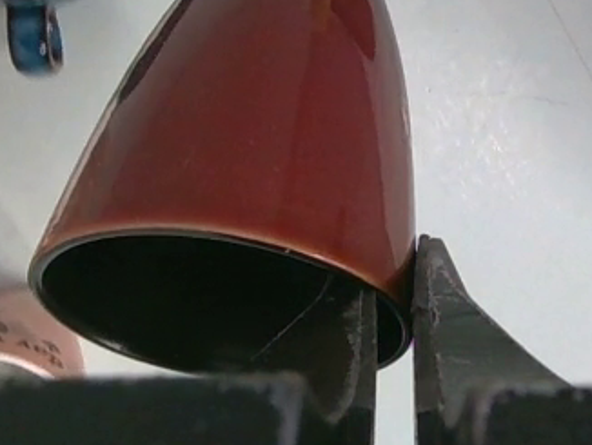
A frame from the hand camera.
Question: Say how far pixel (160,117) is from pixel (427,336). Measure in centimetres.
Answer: 5.8 centimetres

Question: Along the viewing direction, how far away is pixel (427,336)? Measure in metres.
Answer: 0.093 metres

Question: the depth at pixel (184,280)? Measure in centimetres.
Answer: 16.0 centimetres

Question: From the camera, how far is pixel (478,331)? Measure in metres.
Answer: 0.094 metres

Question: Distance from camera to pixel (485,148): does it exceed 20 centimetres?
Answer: Yep

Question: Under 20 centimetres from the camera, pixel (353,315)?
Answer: Yep

